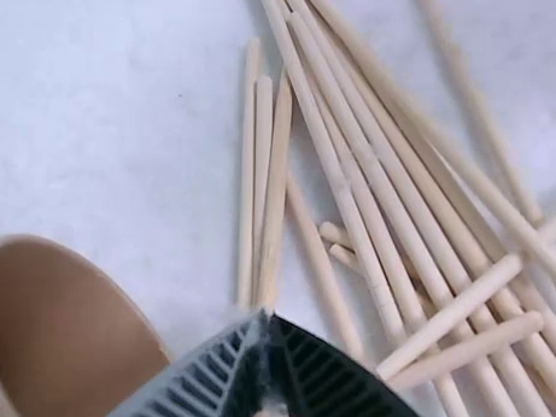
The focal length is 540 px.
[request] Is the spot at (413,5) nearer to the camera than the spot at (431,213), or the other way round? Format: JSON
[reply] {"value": "spot at (431,213)"}
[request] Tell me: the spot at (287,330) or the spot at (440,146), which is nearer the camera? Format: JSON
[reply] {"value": "spot at (287,330)"}
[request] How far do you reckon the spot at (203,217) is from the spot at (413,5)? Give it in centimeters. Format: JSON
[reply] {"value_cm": 10.6}
